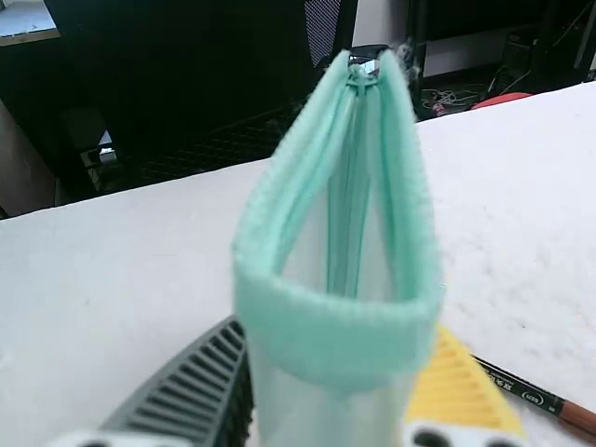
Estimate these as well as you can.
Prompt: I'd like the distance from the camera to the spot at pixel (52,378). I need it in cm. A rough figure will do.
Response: The spot at pixel (52,378) lies at roughly 30 cm from the camera.

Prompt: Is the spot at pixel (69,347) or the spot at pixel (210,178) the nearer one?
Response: Between the spot at pixel (69,347) and the spot at pixel (210,178), the lens is nearest to the spot at pixel (69,347).

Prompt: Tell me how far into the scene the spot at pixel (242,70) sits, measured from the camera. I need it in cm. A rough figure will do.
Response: The range from the camera to the spot at pixel (242,70) is 80 cm.

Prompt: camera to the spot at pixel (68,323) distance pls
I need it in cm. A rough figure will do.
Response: The distance between the camera and the spot at pixel (68,323) comes out to 34 cm.

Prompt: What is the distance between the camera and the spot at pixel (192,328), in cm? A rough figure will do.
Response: The spot at pixel (192,328) is at a depth of 32 cm.

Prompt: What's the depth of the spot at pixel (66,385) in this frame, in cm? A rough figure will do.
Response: From where the picture was taken, the spot at pixel (66,385) is about 30 cm away.

